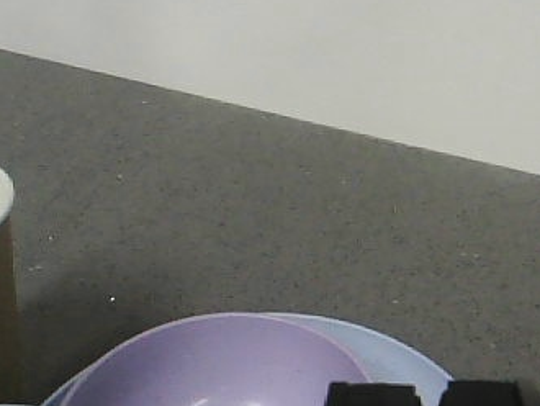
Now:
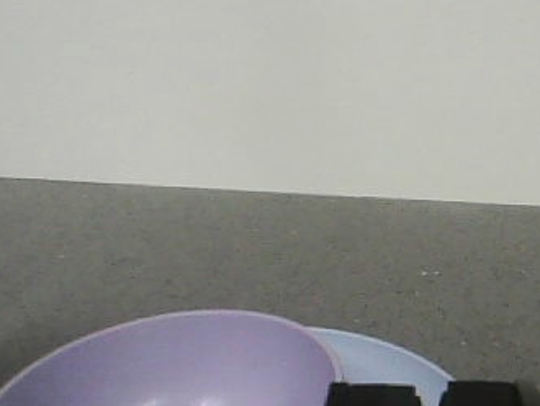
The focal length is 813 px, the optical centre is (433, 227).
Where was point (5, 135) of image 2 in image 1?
[70, 21]
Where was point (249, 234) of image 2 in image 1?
[300, 178]
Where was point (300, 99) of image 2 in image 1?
[366, 40]
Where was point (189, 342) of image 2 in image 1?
[241, 342]
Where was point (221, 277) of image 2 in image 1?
[271, 228]
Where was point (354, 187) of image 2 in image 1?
[407, 134]
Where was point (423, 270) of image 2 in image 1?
[463, 252]
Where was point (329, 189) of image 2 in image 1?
[383, 131]
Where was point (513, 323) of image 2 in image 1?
out of view
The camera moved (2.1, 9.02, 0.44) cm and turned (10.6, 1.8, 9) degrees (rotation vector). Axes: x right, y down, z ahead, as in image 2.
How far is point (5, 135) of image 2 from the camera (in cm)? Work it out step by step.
Same point in image 1: (70, 21)
Lens distortion: small
Corrected for the turn = (70, 21) rotated by (-10.6, -1.8, -9) degrees = (32, 233)
Shift in y = 233 - 135 = 98 px
Pixels from centre = 233 - 227 = 6 px
Depth = (focal length × move down - pixels from centre × move ahead) / shift = (813 × 9.02 - 6 × 0.44) / 98 = (7333.26 - 2.64) / 98 = 7330.62 / 98 = 74.8 cm
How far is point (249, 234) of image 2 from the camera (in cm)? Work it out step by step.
Same point in image 1: (300, 178)
Lens distortion: small
Corrected for the turn = (300, 178) rotated by (-10.6, -1.8, -9) degrees = (278, 352)
Shift in y = 352 - 234 = 118 px
Pixels from centre = 352 - 227 = 125 px
Depth = (focal length × move down - pixels from centre × move ahead) / shift = (813 × 9.02 - 125 × 0.44) / 118 = (7333.26 - 55) / 118 = 7278.26 / 118 = 61.7 cm
